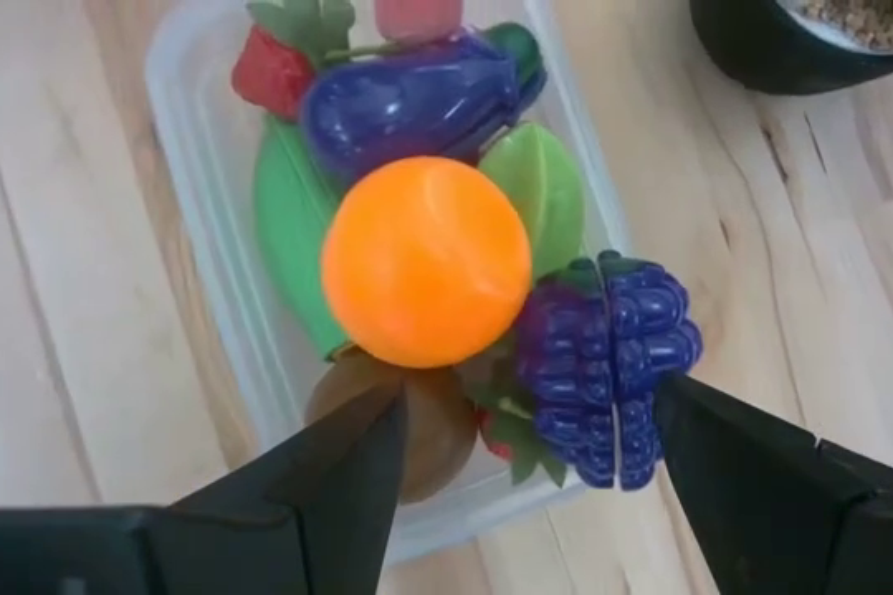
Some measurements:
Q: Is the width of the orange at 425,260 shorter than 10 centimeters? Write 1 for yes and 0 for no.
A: 1
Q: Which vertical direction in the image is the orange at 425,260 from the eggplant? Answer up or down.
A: down
